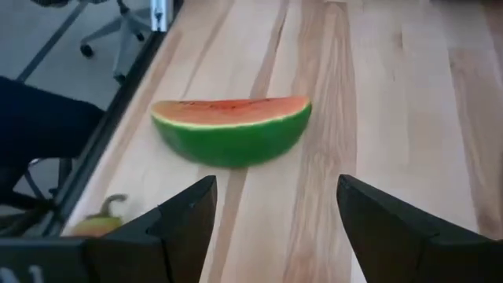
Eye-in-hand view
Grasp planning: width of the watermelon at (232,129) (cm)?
6.2 cm

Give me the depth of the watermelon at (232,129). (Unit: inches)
7.6 in

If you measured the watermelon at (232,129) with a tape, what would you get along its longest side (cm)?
12.3 cm

